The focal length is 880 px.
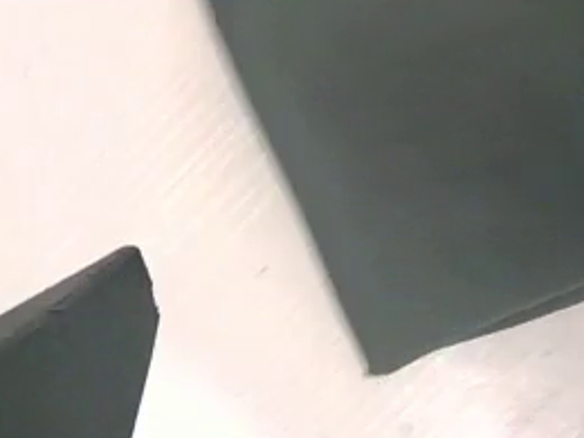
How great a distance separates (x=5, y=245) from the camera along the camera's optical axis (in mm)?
324

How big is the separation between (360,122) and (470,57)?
39 mm

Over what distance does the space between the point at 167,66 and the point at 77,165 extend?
48 mm

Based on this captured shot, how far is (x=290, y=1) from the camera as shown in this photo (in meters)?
0.27

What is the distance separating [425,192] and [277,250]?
0.172 ft

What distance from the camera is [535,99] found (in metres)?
0.25

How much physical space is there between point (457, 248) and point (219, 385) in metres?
0.09

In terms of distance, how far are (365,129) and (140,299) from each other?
134 millimetres

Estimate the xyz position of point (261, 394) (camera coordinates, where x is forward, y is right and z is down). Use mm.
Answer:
(292, -9, 56)

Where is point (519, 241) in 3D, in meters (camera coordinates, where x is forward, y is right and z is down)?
(0.253, 0.067, 0.007)

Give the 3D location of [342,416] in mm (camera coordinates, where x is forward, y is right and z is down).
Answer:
(283, 17, 62)

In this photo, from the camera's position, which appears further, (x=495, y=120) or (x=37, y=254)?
(x=37, y=254)

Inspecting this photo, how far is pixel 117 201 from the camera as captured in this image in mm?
304

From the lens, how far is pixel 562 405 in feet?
0.84

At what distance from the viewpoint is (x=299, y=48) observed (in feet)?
0.89

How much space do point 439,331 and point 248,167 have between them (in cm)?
7.9

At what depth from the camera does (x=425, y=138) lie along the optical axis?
26.0 centimetres

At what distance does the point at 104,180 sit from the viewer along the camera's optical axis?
30.5 cm

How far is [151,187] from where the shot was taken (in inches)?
11.75
